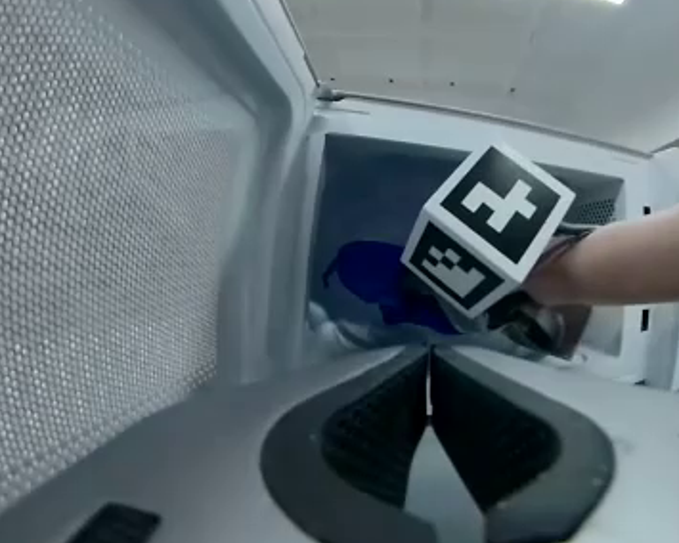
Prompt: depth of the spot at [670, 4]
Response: It's 78.1 cm away.

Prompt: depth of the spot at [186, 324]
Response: It's 12.0 cm away.

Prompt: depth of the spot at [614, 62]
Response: It's 200.1 cm away.

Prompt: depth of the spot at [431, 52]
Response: It's 324.1 cm away.

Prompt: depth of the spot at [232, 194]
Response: It's 13.5 cm away.

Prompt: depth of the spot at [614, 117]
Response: It's 253.9 cm away.

